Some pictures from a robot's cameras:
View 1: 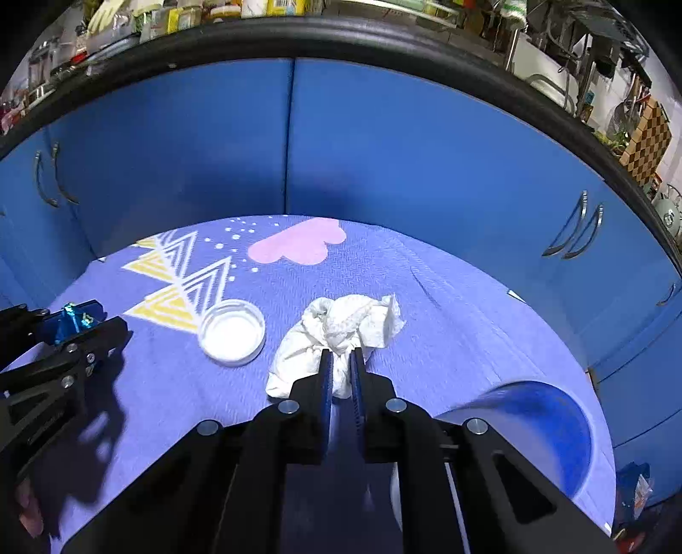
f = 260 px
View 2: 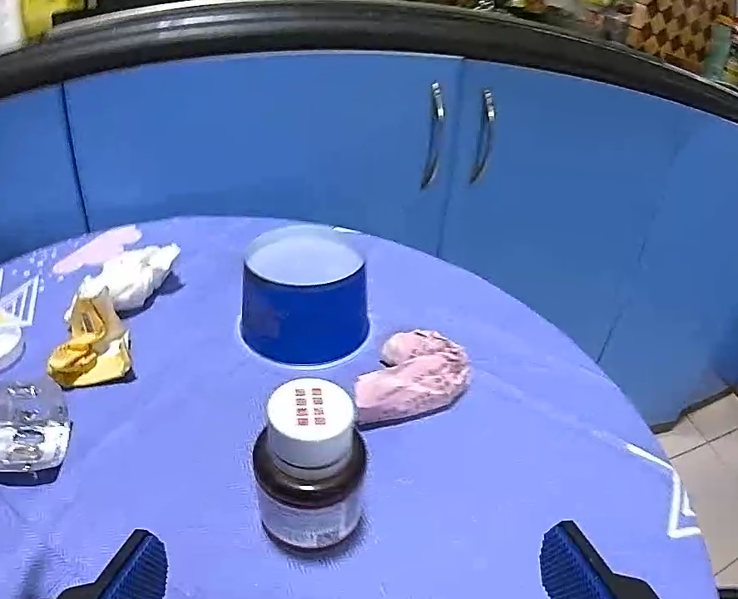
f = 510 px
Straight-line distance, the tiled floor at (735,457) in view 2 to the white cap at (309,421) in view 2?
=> 133.5 centimeters
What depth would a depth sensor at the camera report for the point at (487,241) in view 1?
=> 27.5 centimeters
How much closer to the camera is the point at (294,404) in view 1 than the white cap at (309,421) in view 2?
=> 8.7 centimeters
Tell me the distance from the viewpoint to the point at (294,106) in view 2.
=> 44.6 centimeters
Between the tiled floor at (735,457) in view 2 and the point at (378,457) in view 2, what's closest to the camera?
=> The point at (378,457) in view 2
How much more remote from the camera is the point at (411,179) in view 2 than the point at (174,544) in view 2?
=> 34.0 centimeters
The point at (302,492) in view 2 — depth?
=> 16.9 centimeters
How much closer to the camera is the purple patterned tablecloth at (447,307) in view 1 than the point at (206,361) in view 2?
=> 9.6 centimeters
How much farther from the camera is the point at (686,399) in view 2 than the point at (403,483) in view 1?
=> 100.0 centimeters
